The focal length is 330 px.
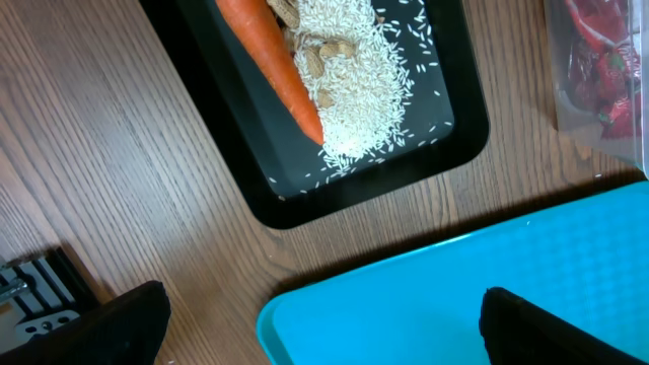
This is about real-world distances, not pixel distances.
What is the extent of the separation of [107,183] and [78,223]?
5.5cm

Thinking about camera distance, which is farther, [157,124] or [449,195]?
[449,195]

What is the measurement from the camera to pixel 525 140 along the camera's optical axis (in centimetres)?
28.0

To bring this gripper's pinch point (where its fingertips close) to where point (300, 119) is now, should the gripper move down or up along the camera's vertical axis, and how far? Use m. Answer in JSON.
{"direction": "up", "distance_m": 0.083}

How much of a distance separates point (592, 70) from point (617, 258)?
0.682ft

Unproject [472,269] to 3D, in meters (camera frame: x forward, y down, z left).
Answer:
(0.321, 0.084, -0.143)

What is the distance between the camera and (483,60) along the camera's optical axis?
0.26 meters

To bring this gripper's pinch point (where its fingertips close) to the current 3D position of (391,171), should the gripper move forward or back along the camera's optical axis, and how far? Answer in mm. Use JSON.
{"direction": "forward", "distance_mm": 179}

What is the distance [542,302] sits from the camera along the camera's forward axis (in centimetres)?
33.6

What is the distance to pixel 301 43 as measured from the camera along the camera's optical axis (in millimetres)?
236

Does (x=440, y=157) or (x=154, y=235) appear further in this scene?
(x=154, y=235)

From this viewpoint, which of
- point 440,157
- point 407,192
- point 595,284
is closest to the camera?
point 440,157

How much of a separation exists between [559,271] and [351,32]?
301mm

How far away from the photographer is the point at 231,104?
0.863 feet

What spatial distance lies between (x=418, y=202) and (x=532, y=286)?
0.15 metres

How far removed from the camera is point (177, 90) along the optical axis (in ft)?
0.86

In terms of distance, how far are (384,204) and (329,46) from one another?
0.14 meters

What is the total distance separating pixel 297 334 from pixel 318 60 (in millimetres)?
273

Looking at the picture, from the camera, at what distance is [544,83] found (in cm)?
26.3

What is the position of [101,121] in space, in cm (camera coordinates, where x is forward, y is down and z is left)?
(27.2, -5.2, 18.7)

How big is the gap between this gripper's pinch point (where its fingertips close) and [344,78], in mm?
188

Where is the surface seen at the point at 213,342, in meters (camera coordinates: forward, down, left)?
(0.355, 0.172, 0.122)

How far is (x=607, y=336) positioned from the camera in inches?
13.85

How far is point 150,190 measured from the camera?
293 millimetres

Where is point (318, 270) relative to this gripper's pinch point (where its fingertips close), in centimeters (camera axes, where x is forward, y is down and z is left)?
(22.8, 5.1, 0.6)

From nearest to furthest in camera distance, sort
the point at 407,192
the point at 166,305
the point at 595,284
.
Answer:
the point at 166,305 → the point at 407,192 → the point at 595,284

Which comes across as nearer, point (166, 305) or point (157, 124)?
point (166, 305)
